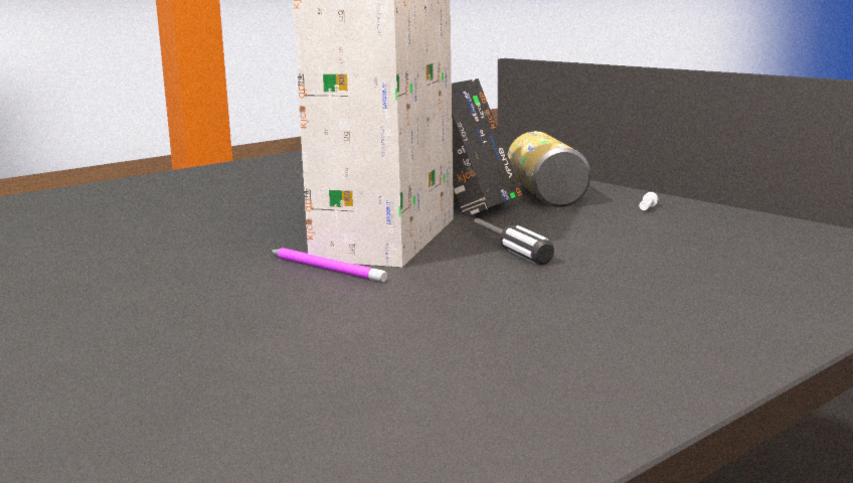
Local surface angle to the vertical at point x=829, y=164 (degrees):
0 degrees
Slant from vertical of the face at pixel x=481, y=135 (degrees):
25 degrees
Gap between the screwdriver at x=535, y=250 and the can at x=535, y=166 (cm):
11.2 cm
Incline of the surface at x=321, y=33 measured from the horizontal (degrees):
90 degrees
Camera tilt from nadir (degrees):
74 degrees
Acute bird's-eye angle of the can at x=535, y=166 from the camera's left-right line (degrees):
81 degrees
